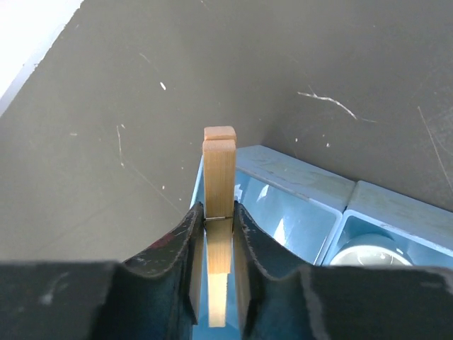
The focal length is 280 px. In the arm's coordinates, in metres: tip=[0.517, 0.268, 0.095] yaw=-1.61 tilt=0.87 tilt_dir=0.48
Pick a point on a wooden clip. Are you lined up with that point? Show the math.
Wooden clip: at (219, 144)
Spot straight below the gripper: (266, 187)
Offset right in the image ≈ 0.017 m (measured in the arm's xy plane; from this camera angle, the point appears left of the landing spot)
Offset up in the image ≈ 0.037 m
Image right, in the arm's axes = (cos(yaw), sin(yaw)) = (cos(-1.61), sin(-1.61)) = (-0.039, -0.999)
Image up, in the arm's axes = (-sin(yaw), cos(yaw)) = (0.999, -0.039)
Move = offset right · image right + offset up · image up = 0.017 · (-0.039, -0.999) + 0.037 · (0.999, -0.039) = (0.036, -0.018) m
Goal = tip + move = (0.517, 0.268) + (0.036, -0.018) = (0.553, 0.250) m
Length of the move = √(0.036² + (-0.018)²) = 0.040 m
Lined up (within 0.02 m)? 0.040 ≥ 0.02, so no
